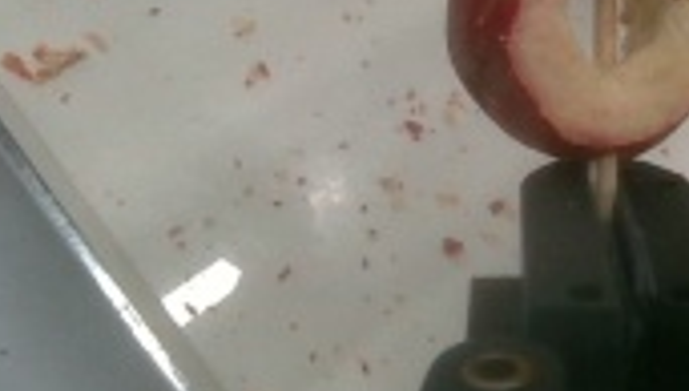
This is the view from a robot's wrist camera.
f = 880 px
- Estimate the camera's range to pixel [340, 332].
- 13.7 centimetres.
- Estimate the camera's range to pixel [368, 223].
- 14.6 centimetres.
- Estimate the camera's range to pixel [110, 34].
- 15.1 centimetres.
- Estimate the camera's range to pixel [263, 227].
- 14.1 centimetres.
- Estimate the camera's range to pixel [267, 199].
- 14.4 centimetres.
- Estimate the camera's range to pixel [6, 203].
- 13.7 centimetres.
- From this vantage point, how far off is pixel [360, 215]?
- 14.7 centimetres.
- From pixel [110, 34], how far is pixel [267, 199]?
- 3.8 centimetres.
